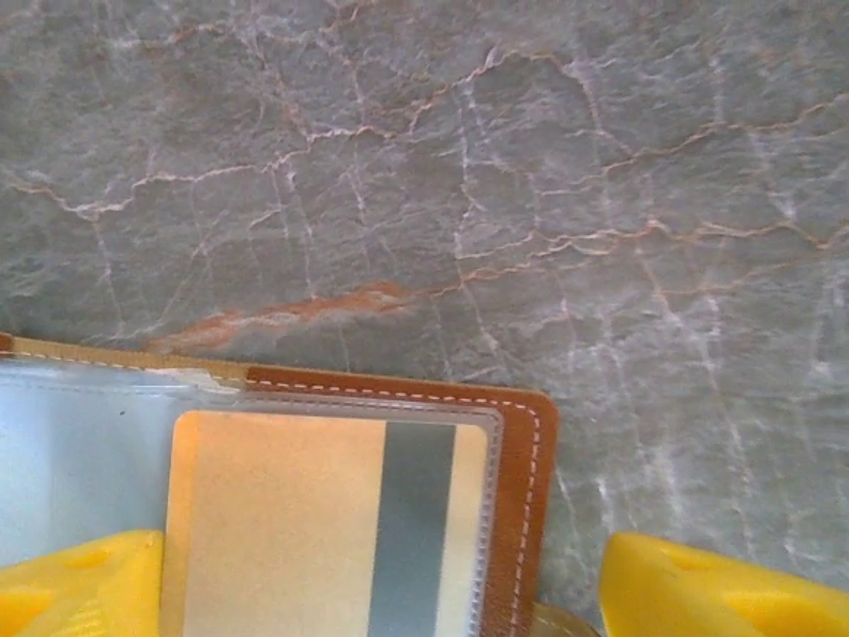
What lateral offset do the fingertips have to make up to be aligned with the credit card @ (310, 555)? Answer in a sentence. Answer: The lateral shift required before the jaws line up with the credit card @ (310, 555) is 14 mm to the left.
